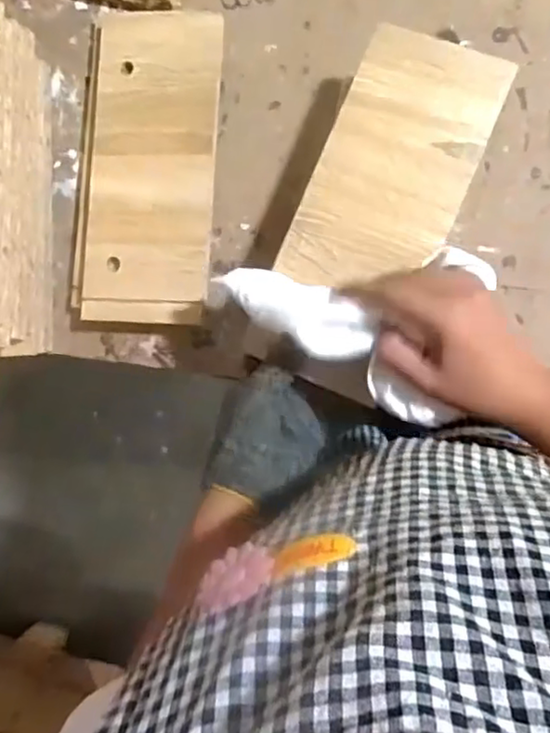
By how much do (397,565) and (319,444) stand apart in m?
0.253

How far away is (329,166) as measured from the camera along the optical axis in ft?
1.681

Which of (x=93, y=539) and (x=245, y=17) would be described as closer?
(x=245, y=17)

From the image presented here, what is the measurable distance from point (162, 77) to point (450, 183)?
0.954ft

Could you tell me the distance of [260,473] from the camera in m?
0.483

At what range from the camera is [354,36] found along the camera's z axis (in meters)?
0.581

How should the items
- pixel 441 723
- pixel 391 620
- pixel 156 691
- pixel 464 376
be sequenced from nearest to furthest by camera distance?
pixel 441 723 < pixel 391 620 < pixel 156 691 < pixel 464 376

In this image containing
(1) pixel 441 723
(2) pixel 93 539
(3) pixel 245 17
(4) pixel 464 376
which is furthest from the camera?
(2) pixel 93 539

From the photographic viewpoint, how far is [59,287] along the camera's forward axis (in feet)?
2.128

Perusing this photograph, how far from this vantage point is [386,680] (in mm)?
221

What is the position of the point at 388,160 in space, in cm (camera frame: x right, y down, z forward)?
(9.3, -16.9, 50.7)

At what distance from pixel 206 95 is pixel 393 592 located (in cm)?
48.5

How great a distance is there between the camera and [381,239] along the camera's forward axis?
1.672 feet

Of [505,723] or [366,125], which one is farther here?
[366,125]

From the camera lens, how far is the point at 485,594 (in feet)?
0.832

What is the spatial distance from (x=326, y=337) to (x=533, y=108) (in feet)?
1.022

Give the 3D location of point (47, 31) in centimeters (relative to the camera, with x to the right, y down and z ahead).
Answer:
(-23.8, -35.0, 63.1)

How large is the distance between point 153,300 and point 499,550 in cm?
39.8

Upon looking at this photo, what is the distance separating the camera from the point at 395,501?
33.2cm

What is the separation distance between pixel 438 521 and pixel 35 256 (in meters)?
0.467

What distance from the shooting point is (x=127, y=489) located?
1544 millimetres

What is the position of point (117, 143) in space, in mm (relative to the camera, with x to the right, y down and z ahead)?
(-151, -214, 589)

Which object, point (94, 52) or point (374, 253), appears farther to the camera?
point (94, 52)
